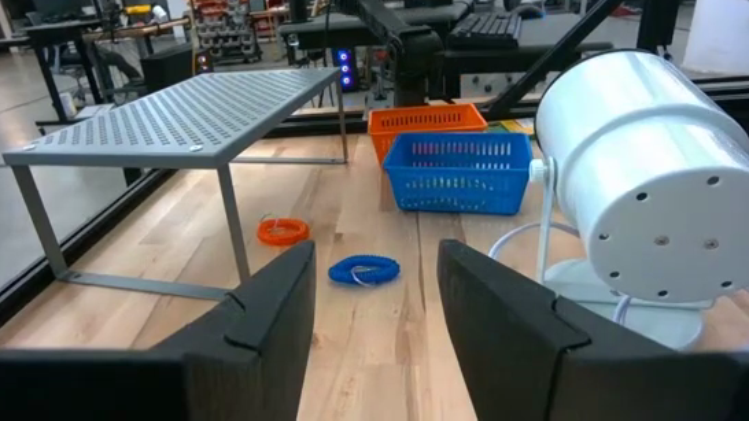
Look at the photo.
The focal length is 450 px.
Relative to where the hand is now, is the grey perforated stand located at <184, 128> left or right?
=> Confirmed: left.
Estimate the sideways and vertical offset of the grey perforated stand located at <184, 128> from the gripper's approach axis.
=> Shift 14.9 cm left and 3.7 cm down.
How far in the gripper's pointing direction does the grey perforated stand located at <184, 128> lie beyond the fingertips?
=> 28.9 cm or so.
